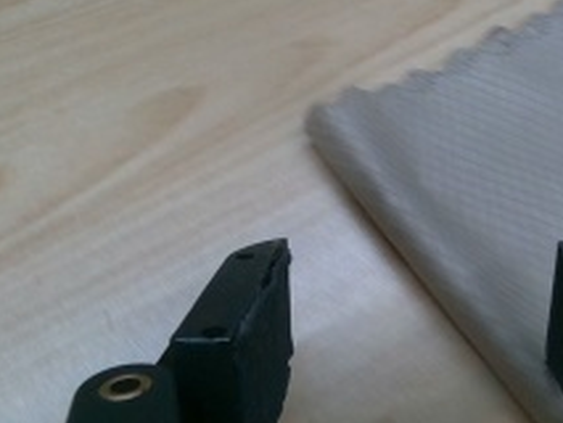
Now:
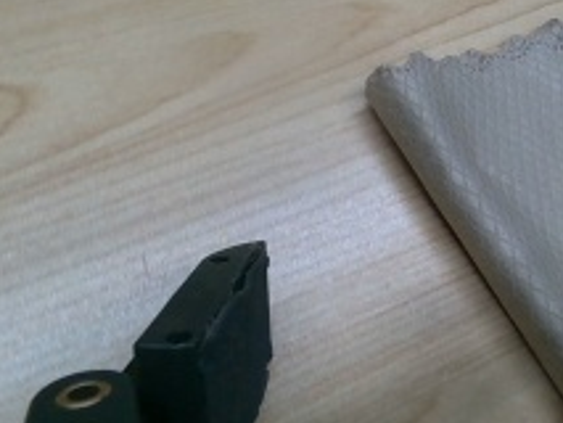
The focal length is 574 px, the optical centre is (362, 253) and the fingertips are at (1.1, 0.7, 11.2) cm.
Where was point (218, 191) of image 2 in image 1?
[174, 241]
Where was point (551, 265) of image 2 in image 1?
[498, 275]
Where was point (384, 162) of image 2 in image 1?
[330, 194]
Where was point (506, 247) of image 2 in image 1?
[450, 263]
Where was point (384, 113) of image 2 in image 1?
[324, 148]
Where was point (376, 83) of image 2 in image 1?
[313, 121]
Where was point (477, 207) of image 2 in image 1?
[417, 228]
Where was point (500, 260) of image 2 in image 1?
[448, 277]
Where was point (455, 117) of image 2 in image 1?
[394, 142]
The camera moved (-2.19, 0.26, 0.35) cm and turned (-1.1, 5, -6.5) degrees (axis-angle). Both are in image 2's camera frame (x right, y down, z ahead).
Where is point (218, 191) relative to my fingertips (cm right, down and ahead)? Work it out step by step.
In image 1: (174, 241)
Lens distortion: small
Without the rotation = (174, 241) rotated by (1.1, -5, 6.5) degrees = (120, 205)
Parallax in x = 120 - 218 = -98 px
Pixels from centre = 120 - 362 = -242 px
Depth = (focal length * move right - pixels from centre * move ahead) / parallax = (574 * (-2.19) - (-242) * 0.35) / (-98) = (-1257.06 - (-84.7)) / (-98) = -1172.36 / (-98) = 12.0 cm
Right of the camera = (x - centre x) * depth / focal length = (218 - 362) * 12.0 / 574 = -3.0 cm
Down from the camera = (y - centre y) * depth / focal length = (191 - 253) * 12.0 / 574 = -1.3 cm
From the fingertips = (right, down, depth) - fingertips = (-3.0, -1.3, 12.0) - (1.1, 0.7, 11.2) = (-4.1, -2.0, 0.8) cm
Between the fingers? maybe
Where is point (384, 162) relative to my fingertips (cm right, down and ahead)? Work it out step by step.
In image 1: (330, 194)
Lens distortion: small
Without the rotation = (330, 194) rotated by (1.1, -5, 6.5) degrees = (287, 176)
Parallax in x = 287 - 384 = -97 px
Pixels from centre = 287 - 362 = -75 px
Depth = (focal length * move right - pixels from centre * move ahead) / parallax = (574 * (-2.19) - (-75) * 0.35) / (-97) = (-1257.06 - (-26.25)) / (-97) = -1230.81 / (-97) = 12.7 cm
Right of the camera = (x - centre x) * depth / focal length = (384 - 362) * 12.7 / 574 = 0.5 cm
Down from the camera = (y - centre y) * depth / focal length = (162 - 253) * 12.7 / 574 = -2.0 cm
From the fingertips = (right, down, depth) - fingertips = (0.5, -2.0, 12.7) - (1.1, 0.7, 11.2) = (-0.6, -2.7, 1.5) cm
Between the fingers? no
